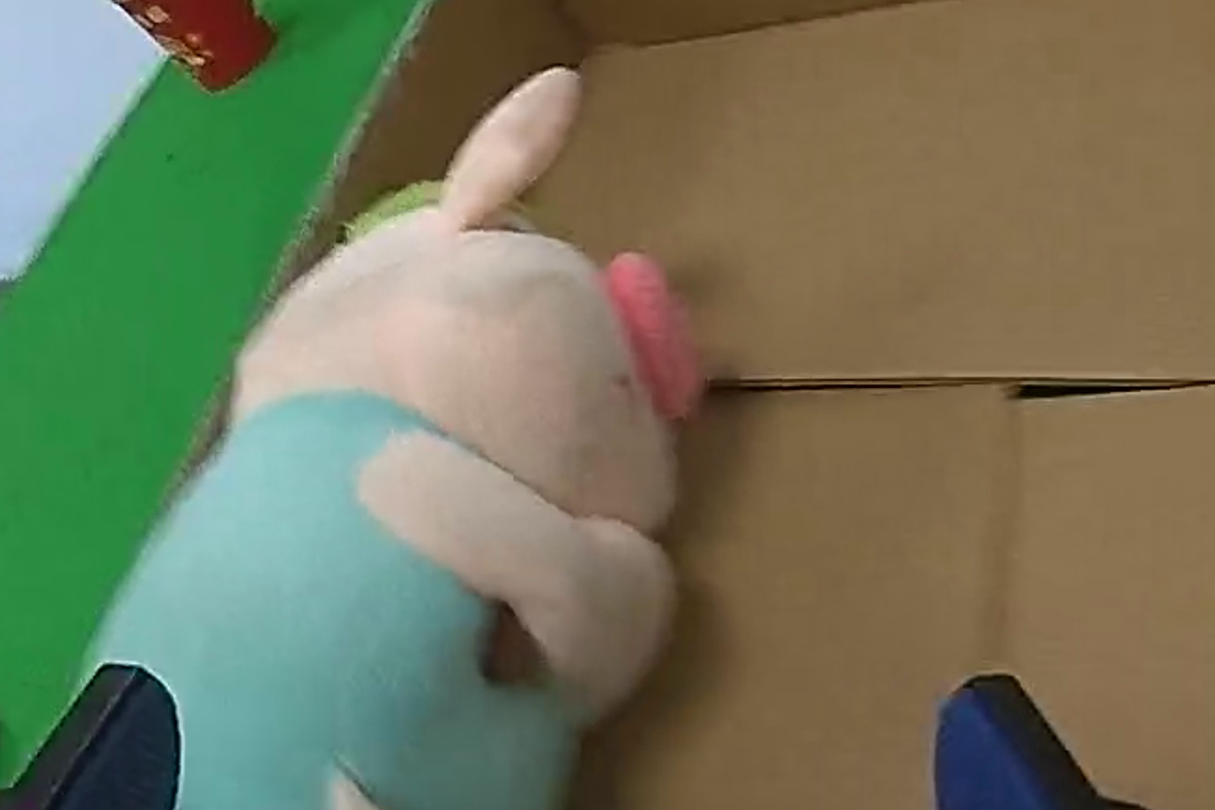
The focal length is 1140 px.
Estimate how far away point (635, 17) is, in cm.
41.1
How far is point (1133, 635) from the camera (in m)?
0.206
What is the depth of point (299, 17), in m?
0.609
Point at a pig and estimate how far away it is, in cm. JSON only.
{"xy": [392, 573], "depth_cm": 19.7}
